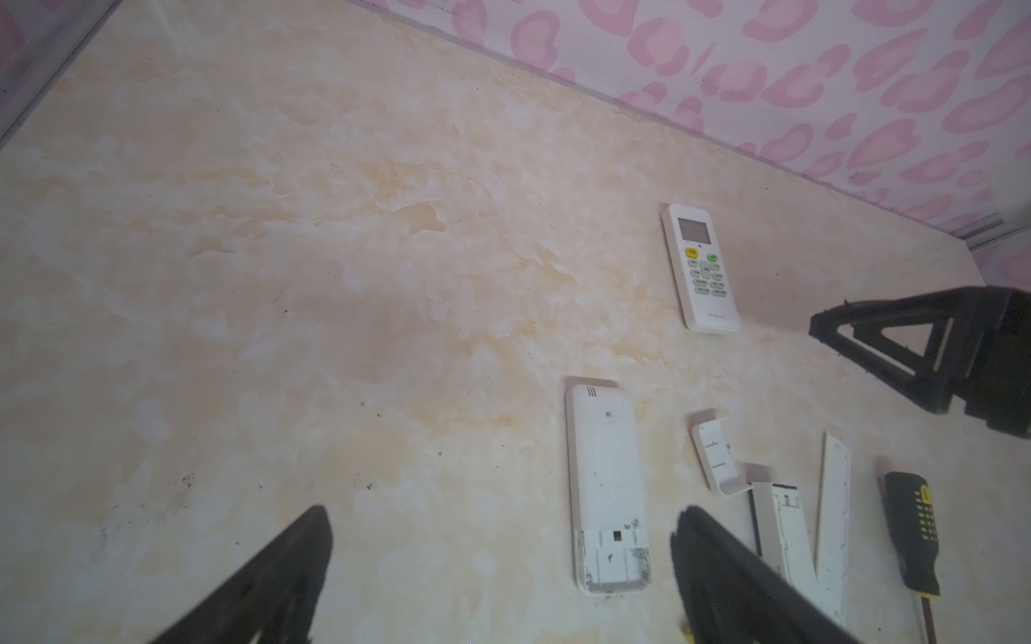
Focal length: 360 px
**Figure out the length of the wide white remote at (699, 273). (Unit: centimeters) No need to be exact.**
13

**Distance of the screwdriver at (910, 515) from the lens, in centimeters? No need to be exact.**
32

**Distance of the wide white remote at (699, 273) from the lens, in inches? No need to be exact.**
14

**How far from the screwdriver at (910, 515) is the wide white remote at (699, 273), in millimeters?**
270

